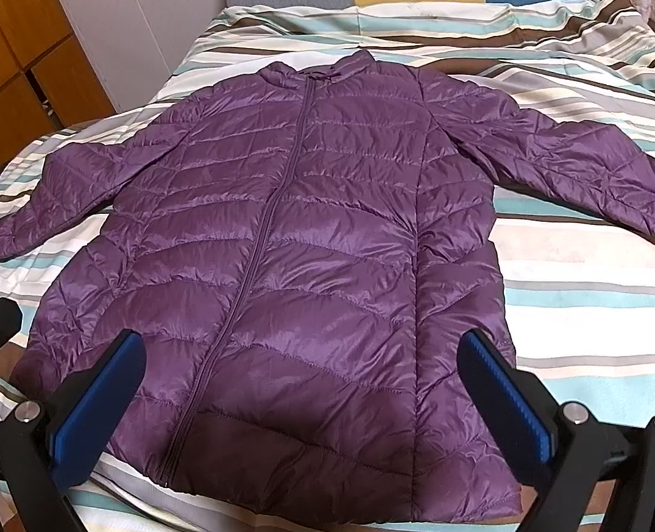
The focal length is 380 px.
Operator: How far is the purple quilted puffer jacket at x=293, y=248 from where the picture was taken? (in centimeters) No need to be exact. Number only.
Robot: 32
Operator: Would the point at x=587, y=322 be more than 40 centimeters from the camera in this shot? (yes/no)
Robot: no
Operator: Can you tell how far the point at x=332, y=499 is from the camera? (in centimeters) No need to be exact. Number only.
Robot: 19
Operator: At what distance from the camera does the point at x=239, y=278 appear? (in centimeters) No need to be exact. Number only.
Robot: 31
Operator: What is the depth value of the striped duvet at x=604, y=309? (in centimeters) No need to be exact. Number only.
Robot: 25
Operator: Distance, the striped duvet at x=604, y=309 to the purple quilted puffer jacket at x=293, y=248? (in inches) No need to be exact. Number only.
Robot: 11
